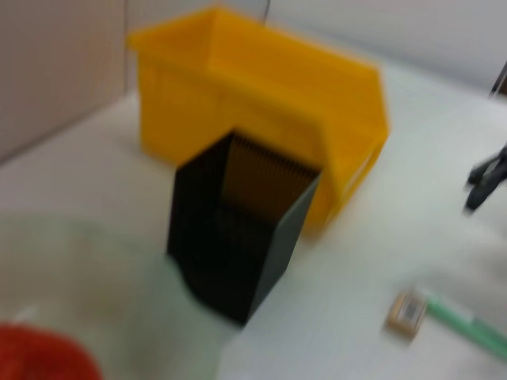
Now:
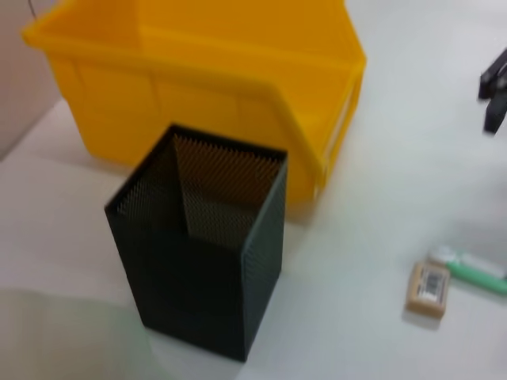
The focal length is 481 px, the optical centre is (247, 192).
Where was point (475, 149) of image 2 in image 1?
[466, 219]
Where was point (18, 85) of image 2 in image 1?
[97, 77]
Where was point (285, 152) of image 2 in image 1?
[319, 170]
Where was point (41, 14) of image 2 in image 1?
[131, 25]
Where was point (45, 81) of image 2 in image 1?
[117, 80]
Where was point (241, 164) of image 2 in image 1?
[280, 172]
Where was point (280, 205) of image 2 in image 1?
[304, 210]
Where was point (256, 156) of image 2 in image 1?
[295, 167]
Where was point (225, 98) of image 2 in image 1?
[276, 121]
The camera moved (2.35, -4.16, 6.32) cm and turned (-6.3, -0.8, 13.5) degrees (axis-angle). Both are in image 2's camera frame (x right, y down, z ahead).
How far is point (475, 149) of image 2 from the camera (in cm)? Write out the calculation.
In image 1: (466, 219)
Lens distortion: small
With the camera's turn undone = (466, 219) rotated by (6.3, 0.8, -13.5) degrees = (469, 113)
Parallax in y = 113 − 149 = -36 px
Pixels from centre = 113 − 192 = -79 px
Depth = (focal length × move down − pixels from centre × move ahead) ÷ parallax = (481 × (-4.16) − (-79) × 6.32) ÷ (-36) = (-2000.96 − (-499.28)) ÷ (-36) = -1501.68 ÷ (-36) = 41.7 cm
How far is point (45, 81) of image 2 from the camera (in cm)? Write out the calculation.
In image 1: (117, 80)
Lens distortion: small
With the camera's turn undone = (117, 80) rotated by (6.3, 0.8, -13.5) degrees = (91, 58)
Parallax in x = 91 − 45 = 46 px
Pixels from centre = 91 − 247 = -156 px
Depth = (focal length × move right − pixels from centre × move ahead) ÷ parallax = (481 × 2.35 − (-156) × 6.32) ÷ 46 = (1130.35 − (-985.92)) ÷ 46 = 2116.27 ÷ 46 = 46.0 cm
